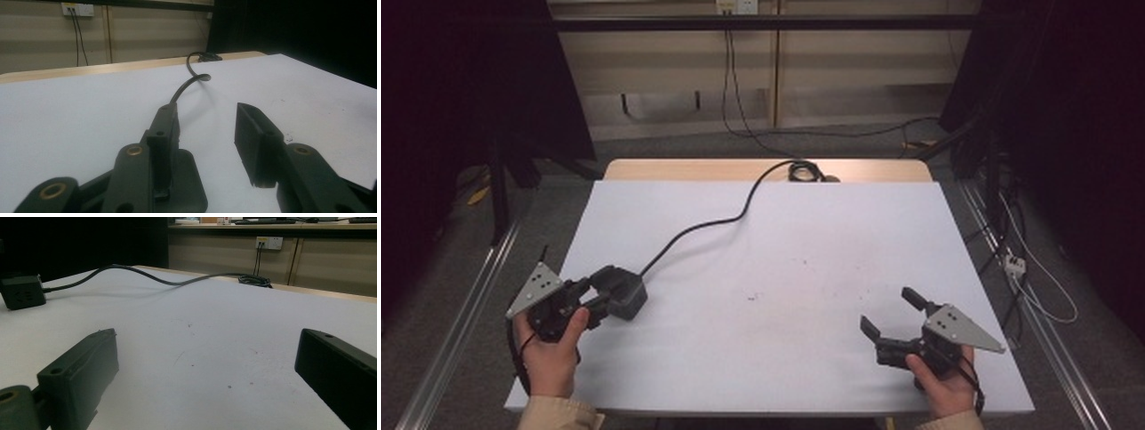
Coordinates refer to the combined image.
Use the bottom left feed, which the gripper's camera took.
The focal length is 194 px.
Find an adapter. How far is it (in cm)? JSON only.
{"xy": [22, 292], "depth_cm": 34.6}
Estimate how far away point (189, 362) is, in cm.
21.6
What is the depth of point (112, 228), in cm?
107.8
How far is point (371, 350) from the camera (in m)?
0.222
